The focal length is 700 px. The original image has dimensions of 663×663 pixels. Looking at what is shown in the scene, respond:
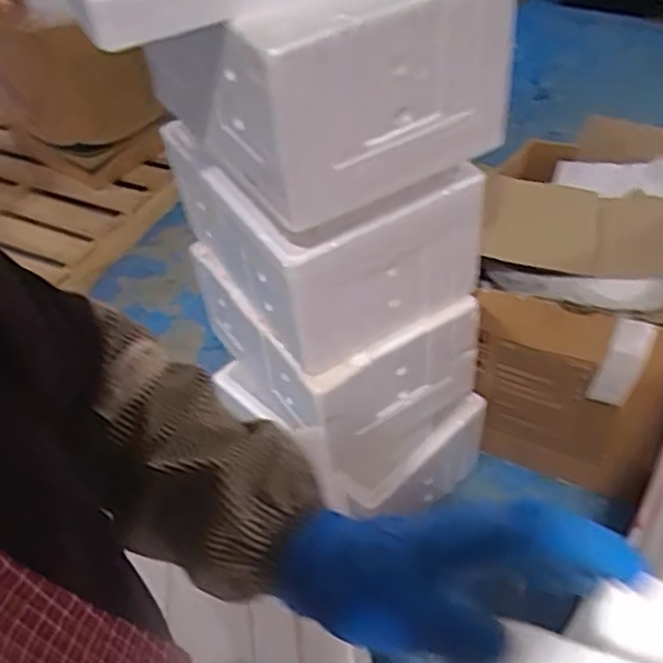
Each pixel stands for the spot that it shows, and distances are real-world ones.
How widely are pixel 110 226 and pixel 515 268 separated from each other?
64.56 inches

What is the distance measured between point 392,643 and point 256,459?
0.398ft

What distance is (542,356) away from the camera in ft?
4.511

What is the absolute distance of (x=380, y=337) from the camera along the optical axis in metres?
1.221

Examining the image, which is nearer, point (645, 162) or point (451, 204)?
point (451, 204)

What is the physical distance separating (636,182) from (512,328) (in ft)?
1.837

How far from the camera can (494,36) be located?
36.36 inches

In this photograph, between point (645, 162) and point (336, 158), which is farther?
point (645, 162)

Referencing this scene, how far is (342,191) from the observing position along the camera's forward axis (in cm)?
98.4

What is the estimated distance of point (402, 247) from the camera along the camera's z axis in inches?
44.33

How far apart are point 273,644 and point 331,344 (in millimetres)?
463

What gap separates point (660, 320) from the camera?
4.072ft

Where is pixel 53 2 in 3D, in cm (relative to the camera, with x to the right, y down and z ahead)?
(-82.4, -97.5, 208.9)

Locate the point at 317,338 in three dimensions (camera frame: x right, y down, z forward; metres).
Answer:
(-0.023, 0.012, 1.122)

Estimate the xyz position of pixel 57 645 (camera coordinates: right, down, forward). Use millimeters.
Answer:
(-94, 108, 242)

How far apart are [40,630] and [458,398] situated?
126.6 cm

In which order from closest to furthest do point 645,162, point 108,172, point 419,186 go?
point 419,186 → point 645,162 → point 108,172

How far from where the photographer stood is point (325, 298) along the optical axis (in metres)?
1.084

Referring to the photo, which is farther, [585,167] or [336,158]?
[585,167]

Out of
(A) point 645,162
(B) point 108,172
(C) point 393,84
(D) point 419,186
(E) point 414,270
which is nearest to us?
(C) point 393,84

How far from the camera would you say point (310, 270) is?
102.4 cm

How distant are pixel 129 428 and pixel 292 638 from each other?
1.847 ft

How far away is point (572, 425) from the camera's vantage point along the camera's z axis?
146.8 centimetres
